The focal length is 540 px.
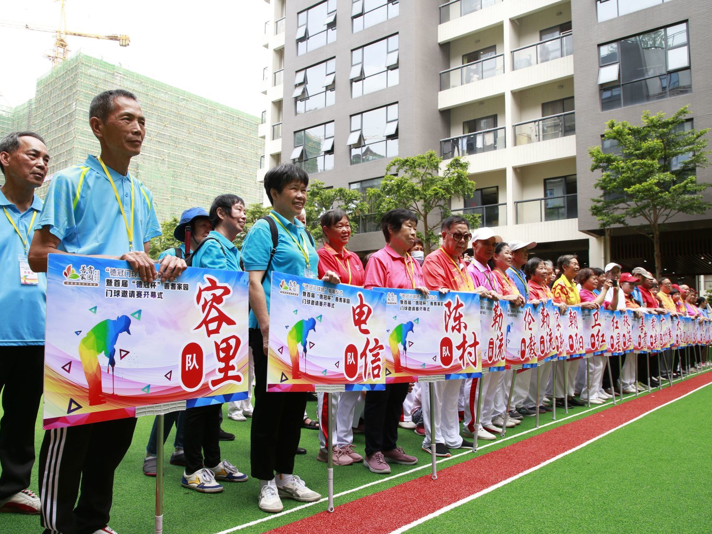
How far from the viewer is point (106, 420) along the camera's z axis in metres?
2.14

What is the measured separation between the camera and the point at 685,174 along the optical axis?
49.8 feet

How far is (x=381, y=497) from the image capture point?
324cm

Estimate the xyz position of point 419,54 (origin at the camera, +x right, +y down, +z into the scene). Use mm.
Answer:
(2530, -8409, 21322)

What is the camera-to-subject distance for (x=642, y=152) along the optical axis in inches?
578

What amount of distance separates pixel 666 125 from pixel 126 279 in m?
16.0

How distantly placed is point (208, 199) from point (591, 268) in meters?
63.5

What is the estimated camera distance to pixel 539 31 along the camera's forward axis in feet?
65.9

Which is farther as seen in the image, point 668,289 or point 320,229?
point 320,229

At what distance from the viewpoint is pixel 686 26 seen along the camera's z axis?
1586 cm

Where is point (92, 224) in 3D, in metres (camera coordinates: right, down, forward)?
(-1.12, -0.18, 2.27)

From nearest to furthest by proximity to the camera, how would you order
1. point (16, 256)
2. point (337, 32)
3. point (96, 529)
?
1. point (96, 529)
2. point (16, 256)
3. point (337, 32)

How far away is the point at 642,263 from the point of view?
19.5 m

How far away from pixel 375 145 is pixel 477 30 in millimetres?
5924

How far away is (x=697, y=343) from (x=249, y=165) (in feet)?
230

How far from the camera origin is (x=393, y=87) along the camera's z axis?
2183cm

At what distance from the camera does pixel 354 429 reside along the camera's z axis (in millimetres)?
5469

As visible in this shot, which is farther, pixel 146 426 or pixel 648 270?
pixel 648 270

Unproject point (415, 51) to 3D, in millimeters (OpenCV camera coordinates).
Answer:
(2327, -8450, 21134)

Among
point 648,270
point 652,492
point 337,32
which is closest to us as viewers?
point 652,492

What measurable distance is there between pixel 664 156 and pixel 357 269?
44.5 ft

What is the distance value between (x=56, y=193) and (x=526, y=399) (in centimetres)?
625

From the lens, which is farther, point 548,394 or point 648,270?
point 648,270
